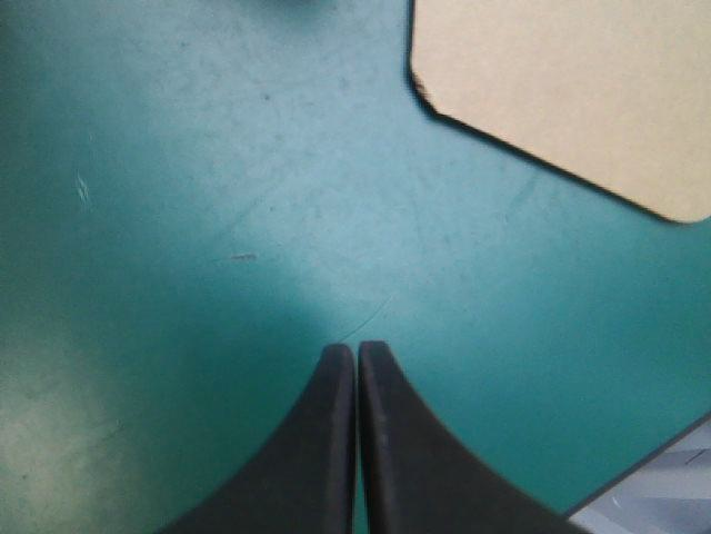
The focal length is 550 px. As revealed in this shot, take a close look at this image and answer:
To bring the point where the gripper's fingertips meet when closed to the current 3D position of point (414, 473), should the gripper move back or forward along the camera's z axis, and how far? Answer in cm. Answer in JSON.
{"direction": "back", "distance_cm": 5.0}

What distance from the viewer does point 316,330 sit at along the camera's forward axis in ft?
0.592

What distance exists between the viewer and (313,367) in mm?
180

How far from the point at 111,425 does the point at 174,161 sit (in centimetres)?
8.4

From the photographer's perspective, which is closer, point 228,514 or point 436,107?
point 228,514

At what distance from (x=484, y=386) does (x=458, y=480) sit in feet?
0.413

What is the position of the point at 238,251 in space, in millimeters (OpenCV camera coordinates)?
(-36, 4, 177)

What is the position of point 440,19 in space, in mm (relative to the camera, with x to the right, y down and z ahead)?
(31, -75, 189)

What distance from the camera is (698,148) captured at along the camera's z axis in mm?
202

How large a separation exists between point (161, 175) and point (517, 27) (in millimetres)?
131

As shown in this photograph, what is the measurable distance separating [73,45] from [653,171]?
0.199 metres

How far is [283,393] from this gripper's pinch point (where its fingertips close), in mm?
65

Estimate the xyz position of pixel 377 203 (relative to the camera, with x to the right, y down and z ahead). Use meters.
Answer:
(0.009, -0.012, 0.185)

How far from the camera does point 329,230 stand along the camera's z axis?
0.597ft

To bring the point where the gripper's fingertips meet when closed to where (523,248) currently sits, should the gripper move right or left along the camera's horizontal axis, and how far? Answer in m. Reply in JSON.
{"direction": "right", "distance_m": 0.059}

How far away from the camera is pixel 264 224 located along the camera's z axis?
179mm

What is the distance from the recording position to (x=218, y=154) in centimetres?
17.7

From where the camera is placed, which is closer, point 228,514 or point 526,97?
point 228,514

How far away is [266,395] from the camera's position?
177 mm

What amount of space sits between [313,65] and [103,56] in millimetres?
65

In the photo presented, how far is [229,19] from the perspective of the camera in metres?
0.179

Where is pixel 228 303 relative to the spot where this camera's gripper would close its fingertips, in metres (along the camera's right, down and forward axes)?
(-0.041, -0.011, 0.056)

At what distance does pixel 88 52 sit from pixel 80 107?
0.017 metres

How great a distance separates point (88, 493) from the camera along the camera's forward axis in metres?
0.168

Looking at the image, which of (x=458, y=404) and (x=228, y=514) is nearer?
(x=228, y=514)
